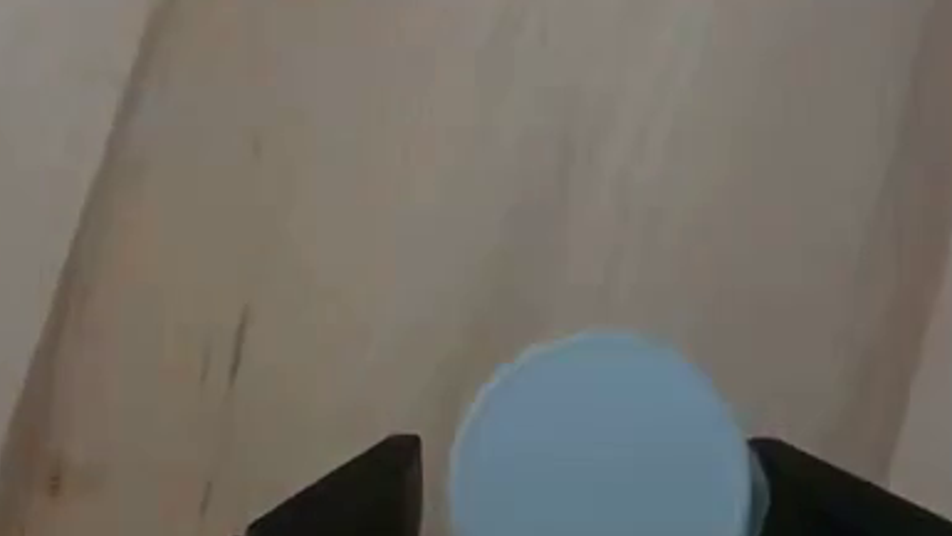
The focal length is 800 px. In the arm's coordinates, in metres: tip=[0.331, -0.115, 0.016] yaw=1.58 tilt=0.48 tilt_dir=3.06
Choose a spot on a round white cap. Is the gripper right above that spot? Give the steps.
Round white cap: pixel (604, 482)
Going straight down, the gripper lands at: (594, 481)
Error right in the image ~ -0.004 m
Error up in the image ~ 0.002 m
Image right, in the arm's axes = (cos(yaw), sin(yaw)) = (cos(1.58), sin(1.58)) = (-0.009, 1.000)
Image up, in the arm's axes = (-sin(yaw), cos(yaw)) = (-1.000, -0.009)
Move = error right * image right + error up * image up = -0.004 * (-0.009, 1.000) + 0.002 * (-1.000, -0.009) = (-0.002, -0.004) m
New position = tip + move = (0.331, -0.115) + (-0.002, -0.004) = (0.329, -0.119) m
Length of the move = sqrt((-0.002)**2 + (-0.004)**2) = 0.004 m
Lined up (within 0.02 m)? 0.004 < 0.02, so yes
